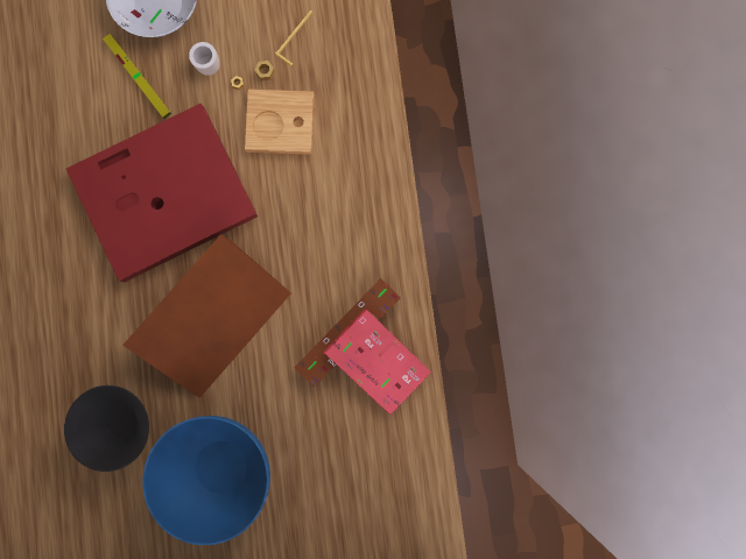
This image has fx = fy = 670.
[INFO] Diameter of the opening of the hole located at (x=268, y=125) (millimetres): 36
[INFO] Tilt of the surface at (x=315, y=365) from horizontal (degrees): 0
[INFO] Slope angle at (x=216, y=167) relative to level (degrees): 0
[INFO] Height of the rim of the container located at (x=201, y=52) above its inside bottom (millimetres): 23
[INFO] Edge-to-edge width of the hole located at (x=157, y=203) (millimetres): 15
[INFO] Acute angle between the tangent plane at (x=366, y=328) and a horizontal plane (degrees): 14
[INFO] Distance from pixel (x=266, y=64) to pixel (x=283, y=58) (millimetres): 22
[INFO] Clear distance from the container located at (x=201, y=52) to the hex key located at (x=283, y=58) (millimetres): 65
